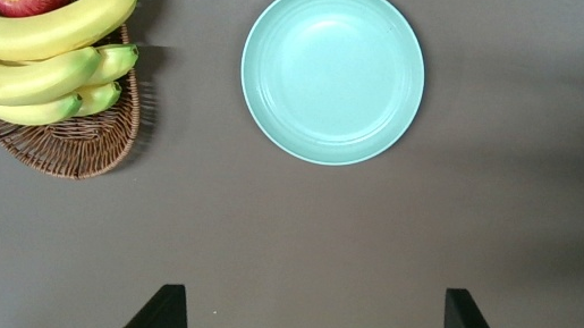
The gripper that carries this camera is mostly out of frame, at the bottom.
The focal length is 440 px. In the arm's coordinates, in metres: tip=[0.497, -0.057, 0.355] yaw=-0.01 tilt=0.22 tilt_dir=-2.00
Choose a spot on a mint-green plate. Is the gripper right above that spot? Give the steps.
Mint-green plate: pixel (332, 73)
Where the gripper would land: (362, 112)
Offset right in the picture ≈ -0.032 m
Offset up in the picture ≈ 0.045 m
Picture right, in the arm's axes = (cos(yaw), sin(yaw)) = (cos(-0.01), sin(-0.01)) = (1.000, -0.010)
Picture up, in the arm's axes = (-sin(yaw), cos(yaw)) = (0.010, 1.000)
Move = offset right × picture right + offset up × picture up = -0.032 × (1.000, -0.010) + 0.045 × (0.010, 1.000) = (-0.032, 0.045) m
Goal = tip + move = (0.497, -0.057) + (-0.032, 0.045) = (0.465, -0.012) m
Length of the move = √((-0.032)² + 0.045²) = 0.055 m
Lined up (within 0.02 m)? 0.055 ≥ 0.02, so no
